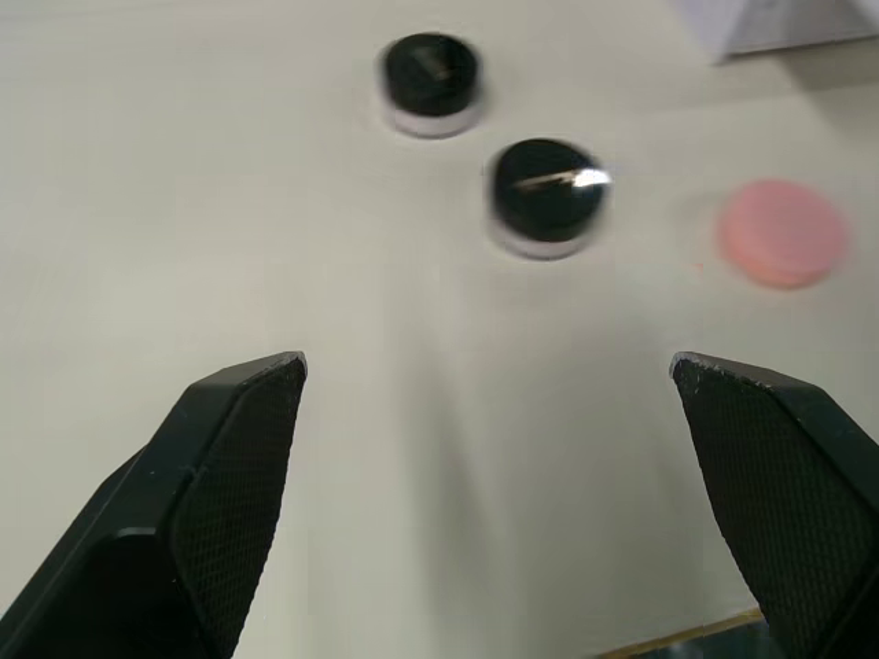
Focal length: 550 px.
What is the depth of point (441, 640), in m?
0.170
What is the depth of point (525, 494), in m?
0.193
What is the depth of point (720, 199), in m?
0.260
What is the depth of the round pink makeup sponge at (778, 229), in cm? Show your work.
Real size: about 5.1 cm
Edge pixels: (740, 191), (824, 275)
Size in the image = sqrt((824 - 740)^2 + (275 - 191)^2) = 119 px
Distance = focal length * real size / size in the image = 550 * 5.1 / 119 = 23.6 cm
